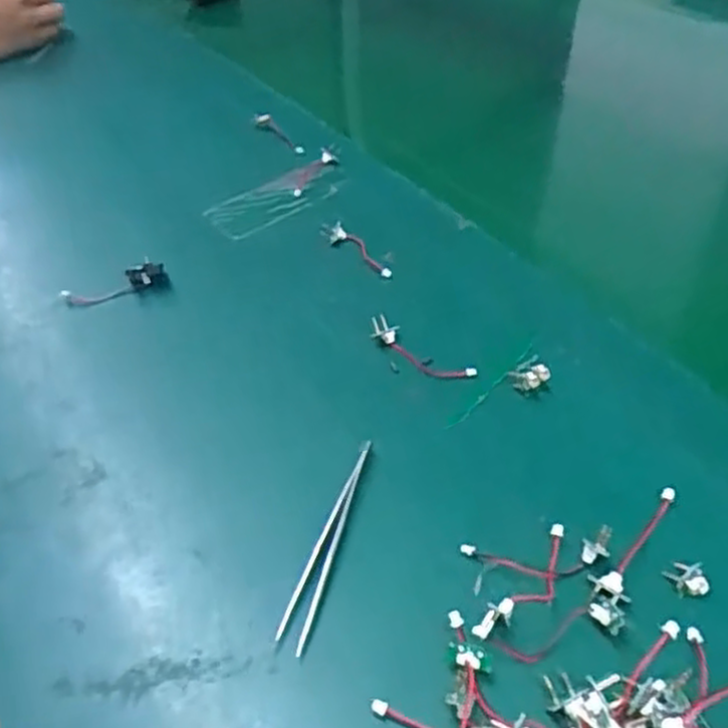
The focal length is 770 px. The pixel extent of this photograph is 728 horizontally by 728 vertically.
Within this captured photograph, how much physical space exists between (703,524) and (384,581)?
0.136 metres

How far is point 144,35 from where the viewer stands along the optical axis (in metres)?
0.986

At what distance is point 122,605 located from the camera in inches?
12.11

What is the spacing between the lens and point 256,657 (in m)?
0.288

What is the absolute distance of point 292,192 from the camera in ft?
1.788

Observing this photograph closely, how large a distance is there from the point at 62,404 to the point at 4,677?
0.504 feet

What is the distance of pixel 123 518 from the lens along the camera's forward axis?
1.125 feet

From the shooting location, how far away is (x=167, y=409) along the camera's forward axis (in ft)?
1.291

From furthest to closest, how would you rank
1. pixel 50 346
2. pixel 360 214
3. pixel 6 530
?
pixel 360 214
pixel 50 346
pixel 6 530

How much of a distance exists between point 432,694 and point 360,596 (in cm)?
4.8

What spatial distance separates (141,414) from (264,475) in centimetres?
8.0

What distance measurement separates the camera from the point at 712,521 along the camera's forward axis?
33.4cm

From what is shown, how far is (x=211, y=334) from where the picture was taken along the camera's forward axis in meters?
0.437

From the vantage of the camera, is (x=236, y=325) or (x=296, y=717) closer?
(x=296, y=717)

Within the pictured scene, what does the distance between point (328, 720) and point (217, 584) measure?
7.3 cm

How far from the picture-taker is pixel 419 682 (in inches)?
10.93

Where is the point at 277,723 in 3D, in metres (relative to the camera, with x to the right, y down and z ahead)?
(-0.031, 0.127, 0.271)

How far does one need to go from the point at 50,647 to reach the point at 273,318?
0.697ft

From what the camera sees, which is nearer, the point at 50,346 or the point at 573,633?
the point at 573,633

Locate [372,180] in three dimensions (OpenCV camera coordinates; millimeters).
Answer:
(5, -133, 550)

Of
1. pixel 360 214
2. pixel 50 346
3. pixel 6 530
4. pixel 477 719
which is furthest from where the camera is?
pixel 360 214

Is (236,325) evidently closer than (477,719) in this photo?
No

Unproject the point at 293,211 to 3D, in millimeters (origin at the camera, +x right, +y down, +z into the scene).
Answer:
(-50, -108, 536)
